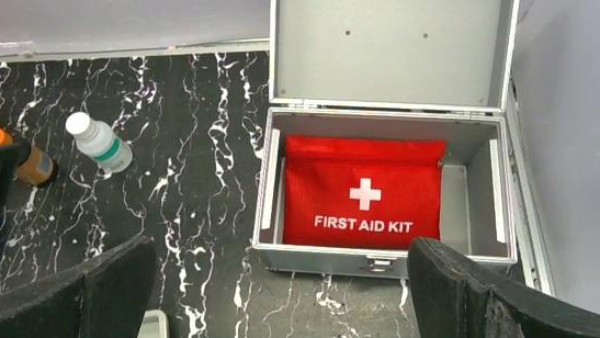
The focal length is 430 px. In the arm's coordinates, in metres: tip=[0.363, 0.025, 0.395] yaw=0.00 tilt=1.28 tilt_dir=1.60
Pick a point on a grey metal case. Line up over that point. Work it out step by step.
Grey metal case: pixel (393, 33)
Where the gripper would land: (316, 336)
Gap right in the image ≈ 0.094 m
Gap up in the image ≈ 0.308 m
Image right, in the arm's axes = (cos(yaw), sin(yaw)) = (cos(0.00), sin(0.00)) = (1.000, 0.000)
Image up, in the arm's axes = (-sin(yaw), cos(yaw)) = (0.000, 1.000)
Move = gap right × image right + gap up × image up = 0.094 × (1.000, 0.000) + 0.308 × (0.000, 1.000) = (0.094, 0.308) m
New position = tip + move = (0.363, 0.025) + (0.094, 0.308) = (0.457, 0.333) m
Distance to move = √(0.094² + 0.308²) = 0.322 m
Lined up to begin with (within 0.02 m)? 0.322 ≥ 0.02, so no
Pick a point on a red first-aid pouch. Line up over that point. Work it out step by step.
Red first-aid pouch: pixel (355, 192)
Where the gripper would land: (316, 336)
Gap right in the image ≈ 0.050 m
Gap up in the image ≈ 0.156 m
Image right, in the arm's axes = (cos(yaw), sin(yaw)) = (cos(0.00), sin(0.00)) = (1.000, 0.000)
Image up, in the arm's axes = (-sin(yaw), cos(yaw)) = (0.000, 1.000)
Move = gap right × image right + gap up × image up = 0.050 × (1.000, 0.000) + 0.156 × (0.000, 1.000) = (0.050, 0.156) m
New position = tip + move = (0.363, 0.025) + (0.050, 0.156) = (0.413, 0.181) m
Distance to move = √(0.050² + 0.156²) = 0.164 m
Lined up to begin with (within 0.02 m)? 0.164 ≥ 0.02, so no
